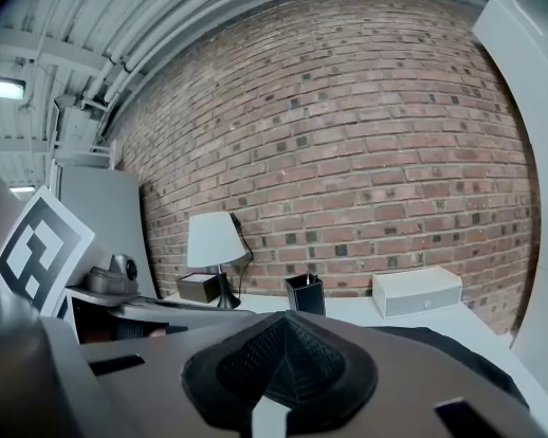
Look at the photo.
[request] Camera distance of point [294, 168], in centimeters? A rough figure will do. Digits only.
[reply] 58
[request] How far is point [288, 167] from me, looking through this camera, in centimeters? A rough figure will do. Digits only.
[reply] 59
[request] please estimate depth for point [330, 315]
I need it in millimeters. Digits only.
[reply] 417
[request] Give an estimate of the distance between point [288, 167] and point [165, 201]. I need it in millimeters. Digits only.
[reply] 777
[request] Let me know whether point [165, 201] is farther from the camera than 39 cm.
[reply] Yes
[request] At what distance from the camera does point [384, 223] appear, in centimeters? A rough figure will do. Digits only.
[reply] 47
